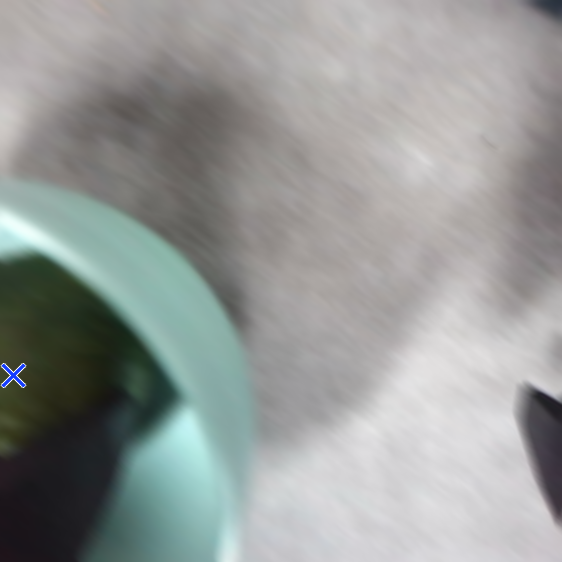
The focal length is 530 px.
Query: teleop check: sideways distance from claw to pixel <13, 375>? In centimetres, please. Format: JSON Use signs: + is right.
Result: {"right_cm": -6.6}
